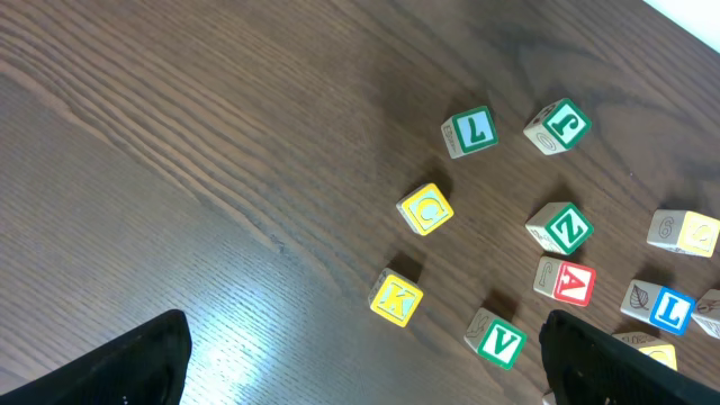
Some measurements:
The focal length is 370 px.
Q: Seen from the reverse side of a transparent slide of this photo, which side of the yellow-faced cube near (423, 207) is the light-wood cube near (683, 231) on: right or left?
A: Left
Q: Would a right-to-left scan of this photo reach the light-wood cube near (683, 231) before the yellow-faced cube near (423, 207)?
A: Yes
